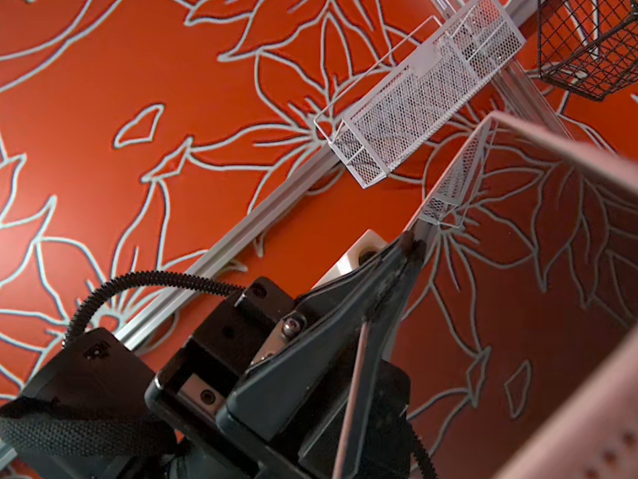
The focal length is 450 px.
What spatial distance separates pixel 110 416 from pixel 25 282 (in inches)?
20.96

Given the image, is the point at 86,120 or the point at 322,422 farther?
the point at 86,120

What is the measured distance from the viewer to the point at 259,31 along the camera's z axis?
2.269 ft

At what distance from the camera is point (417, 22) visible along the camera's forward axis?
71.4cm

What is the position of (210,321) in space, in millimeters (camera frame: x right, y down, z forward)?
(-44, 32, 189)

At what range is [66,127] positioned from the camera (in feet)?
2.179

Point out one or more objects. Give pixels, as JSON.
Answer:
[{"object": "pink phone case", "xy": [632, 414]}]

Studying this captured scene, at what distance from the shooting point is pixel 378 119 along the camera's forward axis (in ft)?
1.790

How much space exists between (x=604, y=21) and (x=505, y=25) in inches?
4.42

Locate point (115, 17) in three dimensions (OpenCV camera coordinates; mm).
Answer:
(-286, -296, 674)

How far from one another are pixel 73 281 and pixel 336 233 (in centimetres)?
37.3

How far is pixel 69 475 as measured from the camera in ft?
0.698

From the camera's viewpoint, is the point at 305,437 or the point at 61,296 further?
the point at 61,296

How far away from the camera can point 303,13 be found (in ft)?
2.291

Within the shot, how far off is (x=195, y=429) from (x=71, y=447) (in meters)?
0.077

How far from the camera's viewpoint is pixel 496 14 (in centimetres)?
55.8

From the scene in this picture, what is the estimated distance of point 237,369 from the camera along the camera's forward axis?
181 mm
